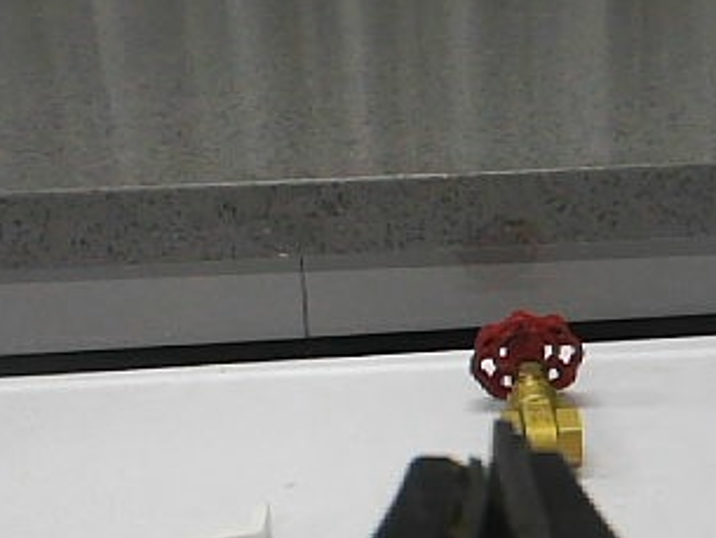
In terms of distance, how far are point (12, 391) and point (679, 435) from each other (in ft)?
1.066

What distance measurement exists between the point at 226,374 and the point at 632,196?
0.726ft

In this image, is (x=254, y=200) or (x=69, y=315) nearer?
(x=254, y=200)

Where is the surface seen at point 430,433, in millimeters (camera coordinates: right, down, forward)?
(33, 74, 519)

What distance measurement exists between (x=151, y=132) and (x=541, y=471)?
0.561 meters

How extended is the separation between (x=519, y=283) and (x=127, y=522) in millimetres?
228

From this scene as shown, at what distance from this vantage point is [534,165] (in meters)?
0.558

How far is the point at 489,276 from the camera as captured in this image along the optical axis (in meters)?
0.588

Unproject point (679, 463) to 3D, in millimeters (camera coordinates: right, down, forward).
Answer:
(136, 83, 478)

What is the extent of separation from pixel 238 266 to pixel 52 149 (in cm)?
12.7

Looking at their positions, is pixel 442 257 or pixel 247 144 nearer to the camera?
pixel 442 257

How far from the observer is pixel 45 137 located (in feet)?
2.152

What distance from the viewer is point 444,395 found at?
0.550 metres

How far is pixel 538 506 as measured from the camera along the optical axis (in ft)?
0.349

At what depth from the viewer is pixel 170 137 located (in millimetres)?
640

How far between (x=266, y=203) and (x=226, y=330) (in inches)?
3.18

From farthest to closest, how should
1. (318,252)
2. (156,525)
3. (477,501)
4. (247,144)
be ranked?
(247,144), (318,252), (156,525), (477,501)

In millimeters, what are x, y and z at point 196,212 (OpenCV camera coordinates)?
(-77, -27, 567)

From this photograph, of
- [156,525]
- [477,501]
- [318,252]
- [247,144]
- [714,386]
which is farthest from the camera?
[247,144]

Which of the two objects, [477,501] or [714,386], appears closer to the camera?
[477,501]

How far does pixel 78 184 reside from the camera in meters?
0.575

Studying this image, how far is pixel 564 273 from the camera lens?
0.586 m

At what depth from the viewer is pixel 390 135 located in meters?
0.618
